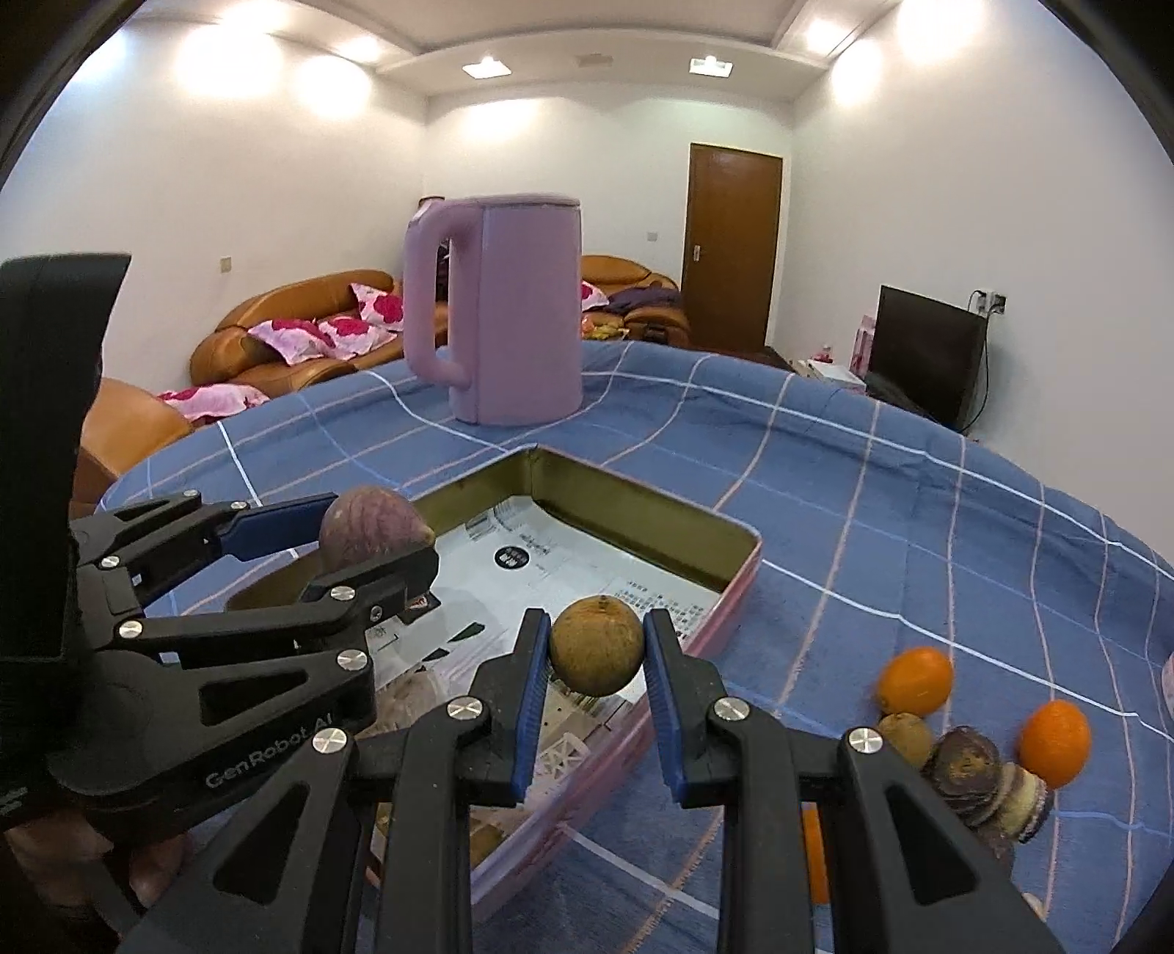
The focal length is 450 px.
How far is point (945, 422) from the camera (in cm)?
119.9
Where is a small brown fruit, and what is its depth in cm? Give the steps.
Position in the image: (596, 644)
Endpoints: (596, 594), (596, 698)
Span in pixels = 698 - 594 = 104 px
Physical span ≈ 2.6 cm
Depth = focal length · physical span / span in pixels = 450 · 2.6 / 104 = 11.2 cm
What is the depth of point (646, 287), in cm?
327.3
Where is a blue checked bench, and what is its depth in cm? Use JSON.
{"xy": [918, 514], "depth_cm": 28.3}
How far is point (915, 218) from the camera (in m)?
1.398
